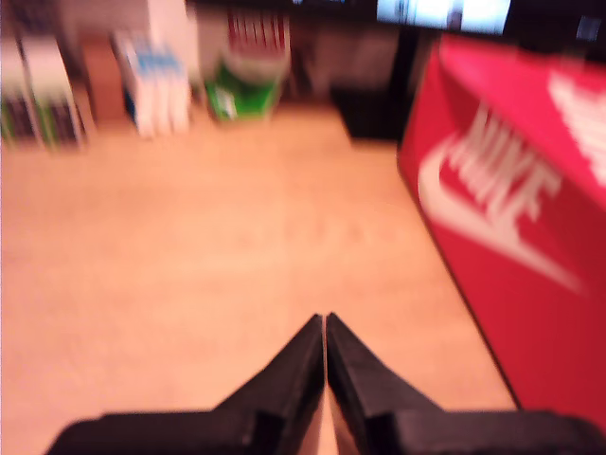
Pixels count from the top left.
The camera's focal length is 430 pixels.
Q: Give me the direct distance from point x=452, y=14 to point x=181, y=380. Report lengths in cm. Just the number.
A: 42
Q: Please compute the straight-line distance between point x=350, y=403 and point x=577, y=254. Report lengths in cm. Just the number.
A: 19
Q: Of point x=453, y=422 and point x=577, y=254, is the latter farther from the camera? (yes/no)
A: yes
